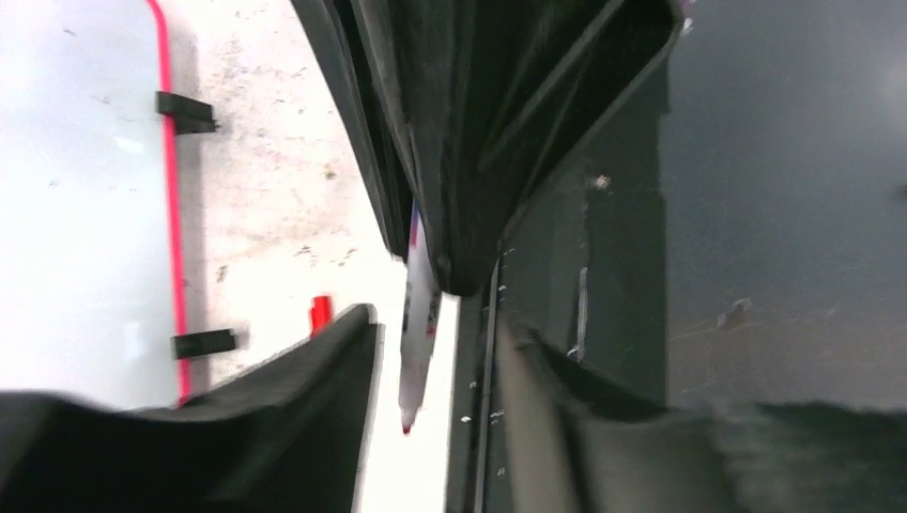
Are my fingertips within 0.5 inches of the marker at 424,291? No.
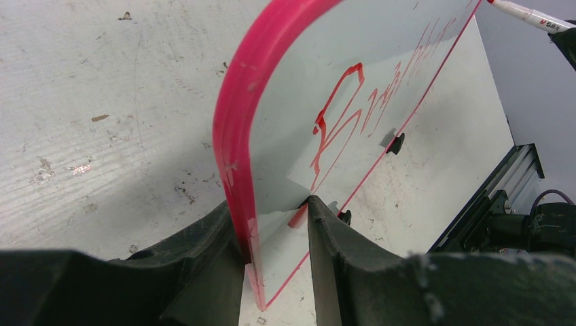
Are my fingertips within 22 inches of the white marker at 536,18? Yes.
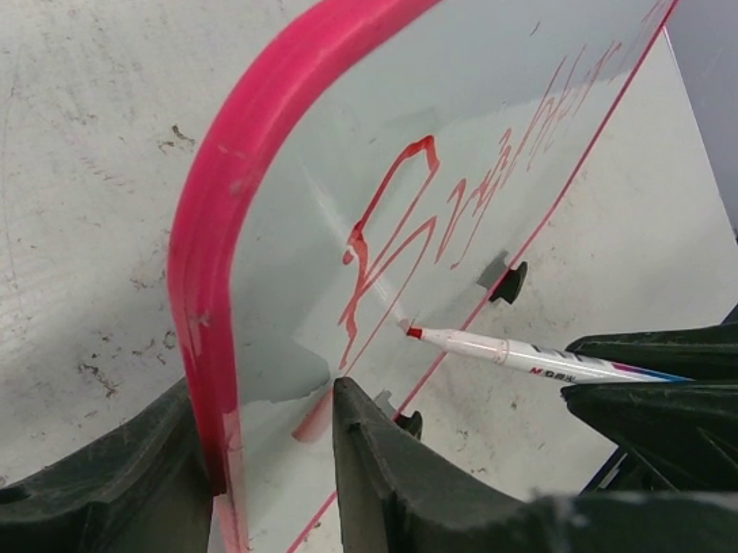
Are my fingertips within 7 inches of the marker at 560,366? Yes.
